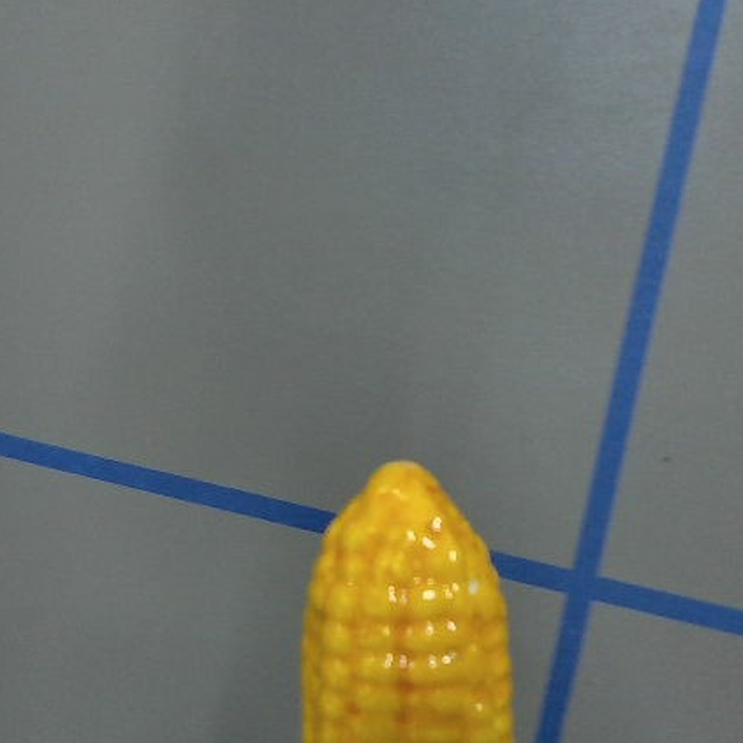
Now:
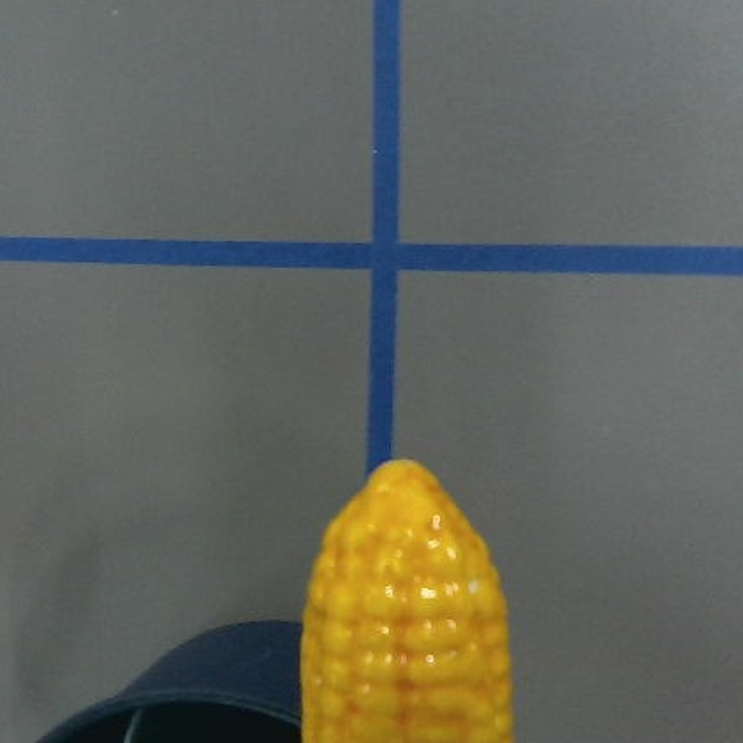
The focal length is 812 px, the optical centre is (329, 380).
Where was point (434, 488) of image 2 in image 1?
moved
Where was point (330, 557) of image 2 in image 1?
moved
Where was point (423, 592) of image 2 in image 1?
moved
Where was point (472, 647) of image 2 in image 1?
moved
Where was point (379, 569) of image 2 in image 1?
moved
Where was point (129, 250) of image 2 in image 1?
out of view
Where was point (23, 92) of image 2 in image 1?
out of view
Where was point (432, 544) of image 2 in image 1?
moved
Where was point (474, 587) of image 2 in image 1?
moved
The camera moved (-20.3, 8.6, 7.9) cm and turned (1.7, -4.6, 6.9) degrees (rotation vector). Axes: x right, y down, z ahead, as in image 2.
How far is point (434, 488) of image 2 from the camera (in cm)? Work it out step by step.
In image 1: it moved, so can't triangulate
Depth by eye ≈ 14.2 cm
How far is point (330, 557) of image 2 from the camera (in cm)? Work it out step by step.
In image 1: it moved, so can't triangulate
Depth by eye ≈ 13.9 cm
